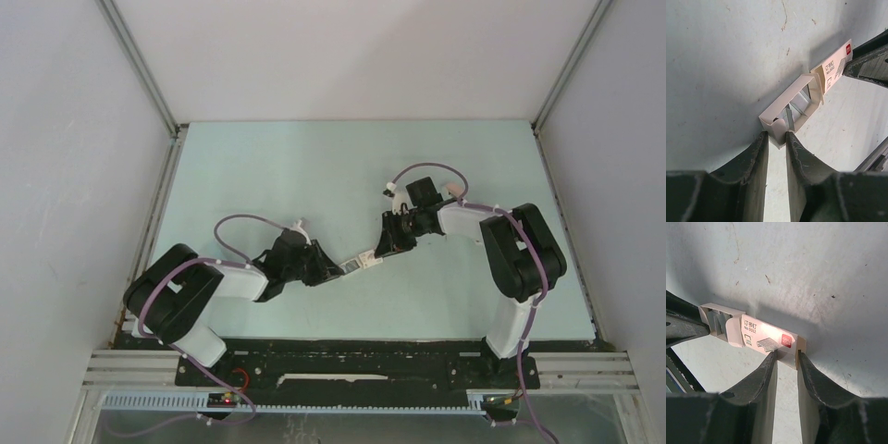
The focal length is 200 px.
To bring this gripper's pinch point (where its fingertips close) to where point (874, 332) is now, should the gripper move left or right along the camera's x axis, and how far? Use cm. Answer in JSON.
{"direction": "right", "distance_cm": 4.7}

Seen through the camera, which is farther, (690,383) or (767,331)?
(690,383)

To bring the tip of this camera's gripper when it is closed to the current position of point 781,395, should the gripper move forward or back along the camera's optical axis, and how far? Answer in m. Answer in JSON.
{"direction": "forward", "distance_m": 0.042}

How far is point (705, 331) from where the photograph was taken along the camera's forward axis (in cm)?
20.5

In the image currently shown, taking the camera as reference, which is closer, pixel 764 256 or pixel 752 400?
pixel 752 400

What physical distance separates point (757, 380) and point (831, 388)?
0.033 metres

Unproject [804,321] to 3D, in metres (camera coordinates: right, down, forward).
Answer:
(0.020, -0.008, 0.140)

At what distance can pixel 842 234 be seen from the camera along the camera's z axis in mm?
102

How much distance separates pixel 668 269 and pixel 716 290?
0.099 meters

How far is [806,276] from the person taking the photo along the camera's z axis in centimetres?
12.5

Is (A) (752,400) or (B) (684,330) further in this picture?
(B) (684,330)

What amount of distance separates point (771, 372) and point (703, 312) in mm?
127

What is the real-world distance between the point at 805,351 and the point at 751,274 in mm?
73

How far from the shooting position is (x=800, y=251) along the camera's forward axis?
12.2cm

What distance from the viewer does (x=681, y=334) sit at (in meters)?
0.205

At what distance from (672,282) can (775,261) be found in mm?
180

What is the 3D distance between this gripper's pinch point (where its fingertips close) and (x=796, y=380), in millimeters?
32

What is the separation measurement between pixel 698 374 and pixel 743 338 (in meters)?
0.189

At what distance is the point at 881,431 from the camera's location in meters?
0.030

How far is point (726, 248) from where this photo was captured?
0.546 feet

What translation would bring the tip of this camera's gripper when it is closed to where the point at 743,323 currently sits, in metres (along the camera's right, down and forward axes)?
(-0.035, -0.025, 0.018)

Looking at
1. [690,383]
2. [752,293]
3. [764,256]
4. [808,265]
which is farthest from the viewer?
[690,383]

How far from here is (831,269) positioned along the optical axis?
0.369ft

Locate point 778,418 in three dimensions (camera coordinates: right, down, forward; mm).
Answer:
(2, 91, 211)

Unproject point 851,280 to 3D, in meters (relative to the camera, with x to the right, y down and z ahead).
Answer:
(0.041, -0.029, 0.107)

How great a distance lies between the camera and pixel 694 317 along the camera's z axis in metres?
0.212

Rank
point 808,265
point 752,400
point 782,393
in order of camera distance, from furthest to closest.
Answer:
point 782,393
point 808,265
point 752,400
